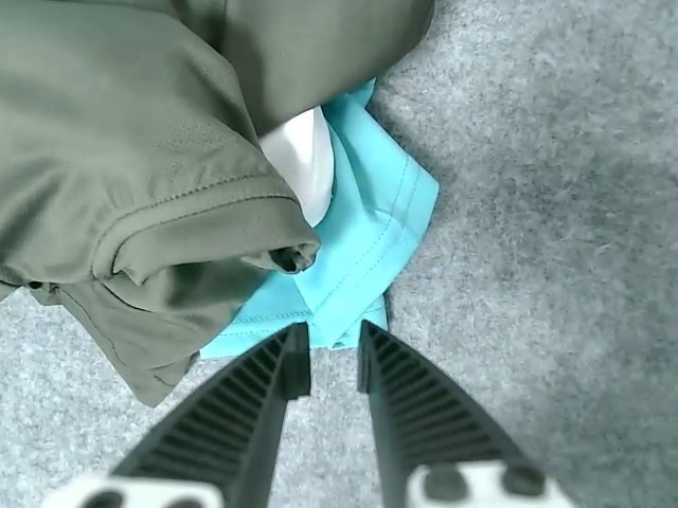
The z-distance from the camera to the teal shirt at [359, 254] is 20 cm.
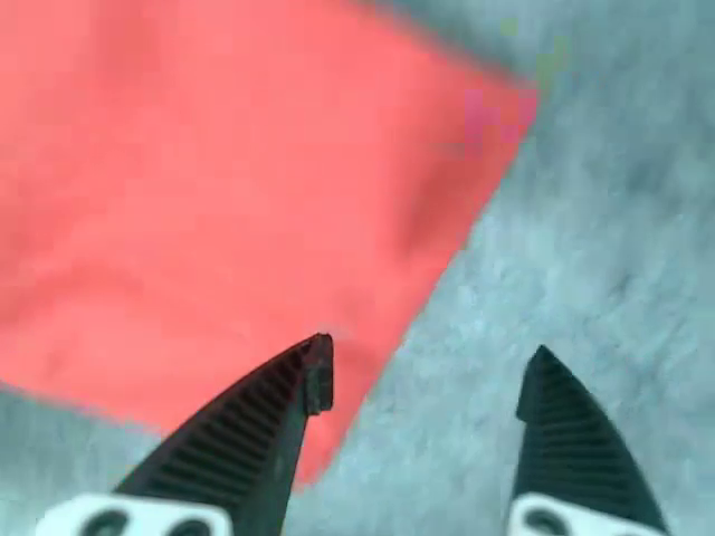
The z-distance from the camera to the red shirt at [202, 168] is 16 cm.
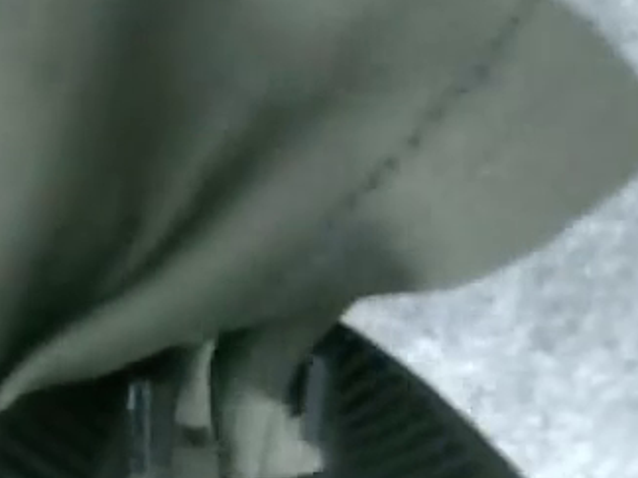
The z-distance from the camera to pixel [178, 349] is 12 cm.
